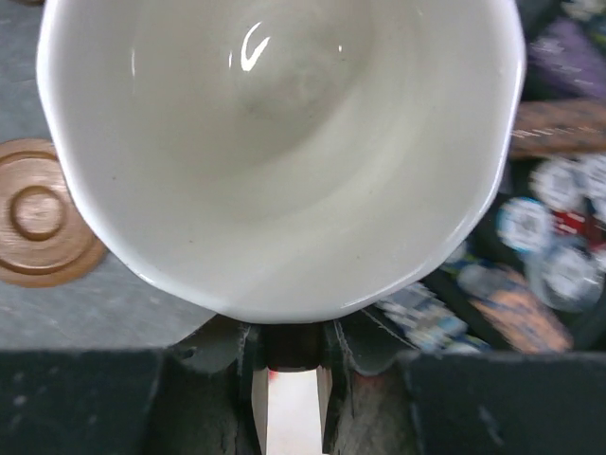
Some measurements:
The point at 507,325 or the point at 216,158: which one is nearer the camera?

the point at 216,158

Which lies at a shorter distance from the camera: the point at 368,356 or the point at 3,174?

the point at 368,356

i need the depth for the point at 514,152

about 29.4 centimeters

